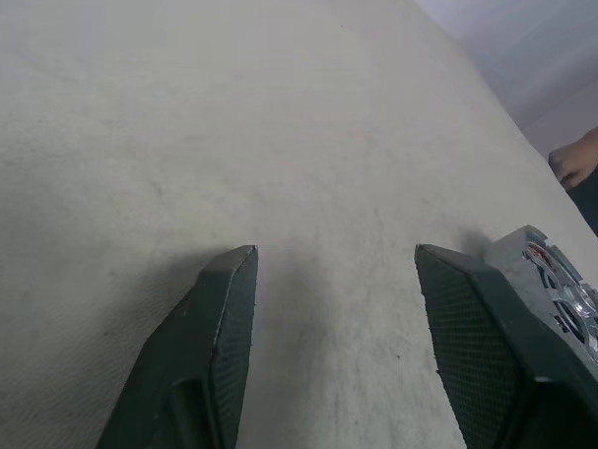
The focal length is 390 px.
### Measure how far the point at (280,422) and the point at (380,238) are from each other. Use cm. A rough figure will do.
9 centimeters.

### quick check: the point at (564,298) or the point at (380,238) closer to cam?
The point at (380,238).

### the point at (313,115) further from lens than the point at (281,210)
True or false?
True.

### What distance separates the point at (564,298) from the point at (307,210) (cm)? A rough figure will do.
14 centimeters.

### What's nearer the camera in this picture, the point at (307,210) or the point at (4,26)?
The point at (4,26).

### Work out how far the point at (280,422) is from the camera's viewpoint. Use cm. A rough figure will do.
9 centimeters.

